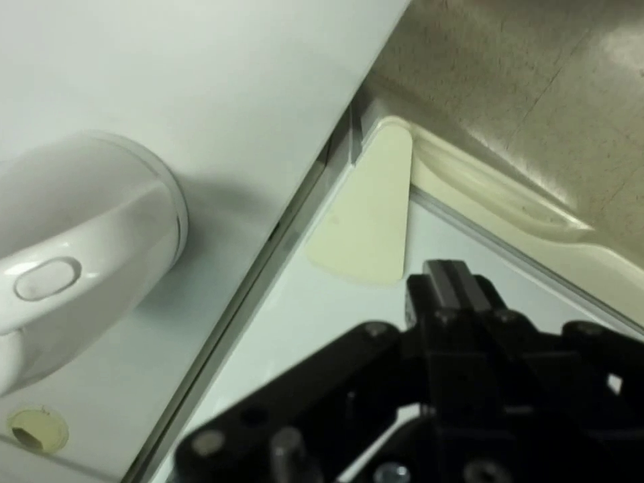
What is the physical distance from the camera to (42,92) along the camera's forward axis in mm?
474

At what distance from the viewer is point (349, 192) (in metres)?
0.354

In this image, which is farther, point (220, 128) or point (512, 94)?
point (512, 94)

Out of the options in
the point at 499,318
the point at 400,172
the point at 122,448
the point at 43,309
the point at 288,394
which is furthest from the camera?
the point at 122,448

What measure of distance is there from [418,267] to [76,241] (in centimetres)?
23.9

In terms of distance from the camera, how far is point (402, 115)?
1.171 feet

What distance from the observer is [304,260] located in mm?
397

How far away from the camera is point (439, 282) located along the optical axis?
0.152m

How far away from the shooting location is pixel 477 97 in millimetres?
1284

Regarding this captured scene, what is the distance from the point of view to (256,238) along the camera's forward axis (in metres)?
0.526

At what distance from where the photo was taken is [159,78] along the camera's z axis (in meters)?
0.470

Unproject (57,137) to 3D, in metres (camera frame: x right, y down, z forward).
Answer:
(-0.255, -0.101, 0.498)

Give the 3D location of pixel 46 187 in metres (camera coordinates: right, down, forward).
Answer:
(-0.199, -0.039, 0.374)

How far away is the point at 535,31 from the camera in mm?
1215

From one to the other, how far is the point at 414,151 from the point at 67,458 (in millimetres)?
580

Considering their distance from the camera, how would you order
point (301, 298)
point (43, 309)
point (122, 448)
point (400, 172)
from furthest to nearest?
1. point (122, 448)
2. point (301, 298)
3. point (400, 172)
4. point (43, 309)

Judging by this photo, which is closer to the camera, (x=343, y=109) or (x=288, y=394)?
(x=288, y=394)

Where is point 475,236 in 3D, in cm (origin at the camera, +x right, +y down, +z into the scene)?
(12.0, -0.4, 37.7)

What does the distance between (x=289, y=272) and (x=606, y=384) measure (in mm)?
323

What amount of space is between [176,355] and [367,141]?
369 millimetres

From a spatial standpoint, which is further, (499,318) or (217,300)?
(217,300)

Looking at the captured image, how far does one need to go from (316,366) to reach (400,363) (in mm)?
23

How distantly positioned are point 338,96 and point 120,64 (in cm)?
20.0
